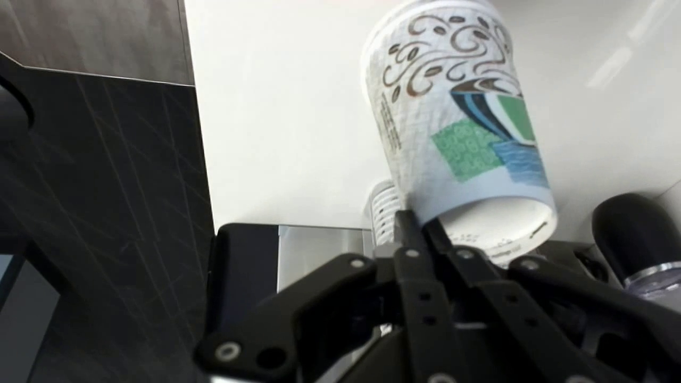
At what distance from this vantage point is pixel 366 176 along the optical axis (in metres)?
0.474

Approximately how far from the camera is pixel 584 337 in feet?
0.344

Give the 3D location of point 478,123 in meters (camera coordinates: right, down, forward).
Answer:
(0.054, -0.028, 0.156)

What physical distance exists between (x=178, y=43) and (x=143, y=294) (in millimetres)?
1897

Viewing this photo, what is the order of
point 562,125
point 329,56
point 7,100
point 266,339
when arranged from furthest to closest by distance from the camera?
point 7,100
point 562,125
point 329,56
point 266,339

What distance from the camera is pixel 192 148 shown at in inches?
60.36

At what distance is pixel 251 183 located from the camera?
467mm

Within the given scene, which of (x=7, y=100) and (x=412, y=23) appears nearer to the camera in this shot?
(x=412, y=23)

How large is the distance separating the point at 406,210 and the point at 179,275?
8.048 ft

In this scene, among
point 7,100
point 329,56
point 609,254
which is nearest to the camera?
point 329,56

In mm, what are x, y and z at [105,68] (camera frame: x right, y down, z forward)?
(-752, -396, 1235)

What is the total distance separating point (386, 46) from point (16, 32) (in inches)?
54.86

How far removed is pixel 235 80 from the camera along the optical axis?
354 mm

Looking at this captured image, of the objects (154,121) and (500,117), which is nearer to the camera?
(500,117)

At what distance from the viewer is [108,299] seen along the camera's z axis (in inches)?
99.72

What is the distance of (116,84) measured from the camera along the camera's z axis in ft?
4.206

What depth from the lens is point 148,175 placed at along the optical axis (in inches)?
64.33

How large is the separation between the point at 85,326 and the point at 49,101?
2.199 metres

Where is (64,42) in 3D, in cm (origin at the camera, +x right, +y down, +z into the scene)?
(-82.5, -44.6, 115.6)

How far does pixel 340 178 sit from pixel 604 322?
0.383 metres

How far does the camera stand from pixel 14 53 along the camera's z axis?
1174 mm

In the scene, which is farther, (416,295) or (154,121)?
(154,121)

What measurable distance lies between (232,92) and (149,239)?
1903 mm
